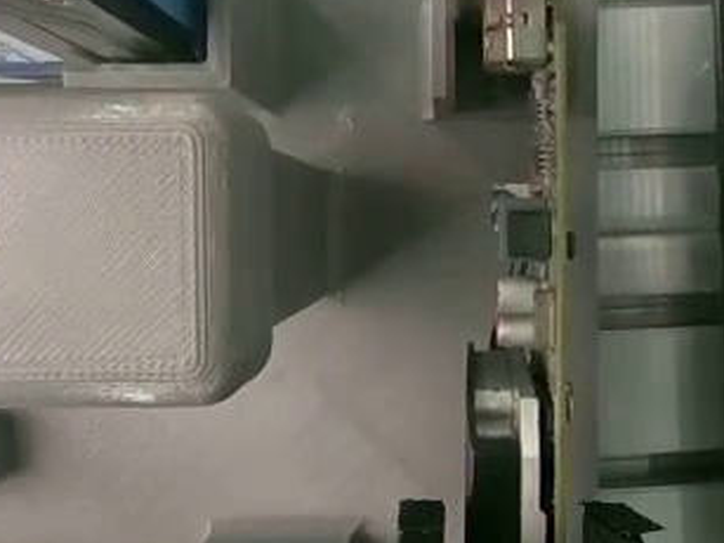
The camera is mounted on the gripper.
How far does the camera sit from point <104, 428>?
=> About 9.2 inches.
Which one is closer up, point <114, 275> or point <399, 310>?
=> Point <114, 275>.
How far into the scene is point <83, 29>, counting from the camera?
=> About 6.4 inches.
please estimate depth for point <512, 116>
=> About 8.7 inches.
whats closer to the camera point <185, 159> or point <409, 128>
=> Point <185, 159>.
Using depth, how far is point <399, 310> from point <104, 428>?
=> About 3.0 inches.
